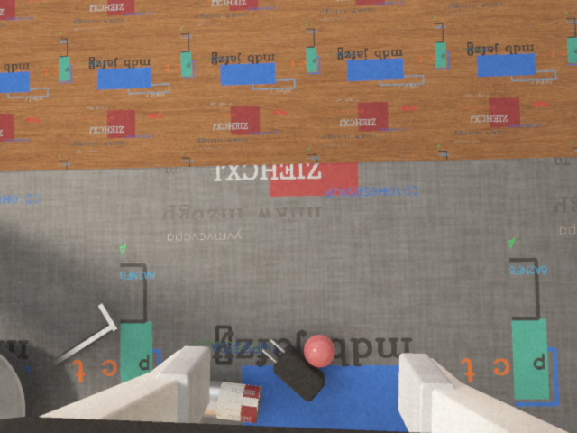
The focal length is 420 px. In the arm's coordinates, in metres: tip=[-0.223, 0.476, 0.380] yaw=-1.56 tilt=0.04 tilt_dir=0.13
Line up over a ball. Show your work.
Ball: pixel (319, 351)
Where the gripper would land: (306, 278)
Offset right in the image ≈ 0.014 m
Offset up in the image ≈ -0.065 m
Image right, in the arm's axes = (cos(yaw), sin(yaw)) = (cos(-1.56), sin(-1.56)) = (0.011, -1.000)
Image up, in the arm's axes = (-sin(yaw), cos(yaw)) = (1.000, 0.011)
Move = offset right × image right + offset up × image up = 0.014 × (0.011, -1.000) + (-0.065) × (1.000, 0.011) = (-0.065, -0.015) m
Target = tip + move = (-0.223, 0.476) + (-0.065, -0.015) = (-0.288, 0.461) m
Distance to move = √((-0.065)² + (-0.015)²) = 0.067 m
Lined up already (within 0.02 m)? 0.067 ≥ 0.02, so no
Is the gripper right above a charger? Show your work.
Charger: pixel (297, 372)
Where the gripper would land: (306, 278)
Offset right in the image ≈ -0.006 m
Offset up in the image ≈ -0.086 m
Image right, in the arm's axes = (cos(yaw), sin(yaw)) = (cos(-1.56), sin(-1.56)) = (0.011, -1.000)
Image up, in the arm's axes = (-sin(yaw), cos(yaw)) = (1.000, 0.011)
Move = offset right × image right + offset up × image up = -0.006 × (0.011, -1.000) + (-0.086) × (1.000, 0.011) = (-0.086, 0.005) m
Target = tip + move = (-0.223, 0.476) + (-0.086, 0.005) = (-0.309, 0.481) m
Distance to move = √((-0.086)² + 0.005²) = 0.086 m
Lined up (within 0.02 m)? 0.086 ≥ 0.02, so no
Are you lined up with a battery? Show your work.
Battery: pixel (233, 401)
Where the gripper would land: (306, 278)
Offset right in the image ≈ -0.066 m
Offset up in the image ≈ -0.114 m
Image right, in the arm's axes = (cos(yaw), sin(yaw)) = (cos(-1.56), sin(-1.56)) = (0.011, -1.000)
Image up, in the arm's axes = (-sin(yaw), cos(yaw)) = (1.000, 0.011)
Move = offset right × image right + offset up × image up = -0.066 × (0.011, -1.000) + (-0.114) × (1.000, 0.011) = (-0.115, 0.065) m
Target = tip + move = (-0.223, 0.476) + (-0.115, 0.065) = (-0.338, 0.541) m
Distance to move = √((-0.115)² + 0.065²) = 0.132 m
Lined up (within 0.02 m)? 0.132 ≥ 0.02, so no
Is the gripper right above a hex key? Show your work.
Hex key: pixel (91, 338)
Where the gripper would land: (306, 278)
Offset right in the image ≈ -0.219 m
Offset up in the image ≈ -0.067 m
Image right, in the arm's axes = (cos(yaw), sin(yaw)) = (cos(-1.56), sin(-1.56)) = (0.011, -1.000)
Image up, in the arm's axes = (-sin(yaw), cos(yaw)) = (1.000, 0.011)
Move = offset right × image right + offset up × image up = -0.219 × (0.011, -1.000) + (-0.067) × (1.000, 0.011) = (-0.069, 0.218) m
Target = tip + move = (-0.223, 0.476) + (-0.069, 0.218) = (-0.292, 0.694) m
Distance to move = √((-0.069)² + 0.218²) = 0.229 m
Lined up (within 0.02 m)? 0.229 ≥ 0.02, so no
